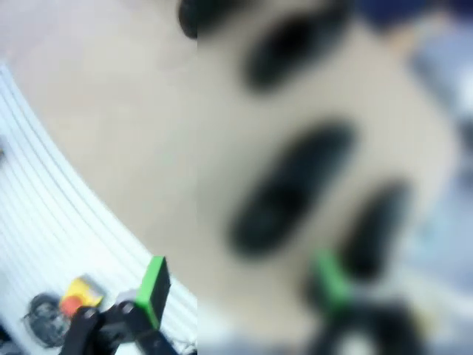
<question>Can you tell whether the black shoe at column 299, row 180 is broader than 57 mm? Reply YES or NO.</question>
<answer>YES.</answer>
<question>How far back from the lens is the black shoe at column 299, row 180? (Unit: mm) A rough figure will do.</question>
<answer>428 mm.</answer>
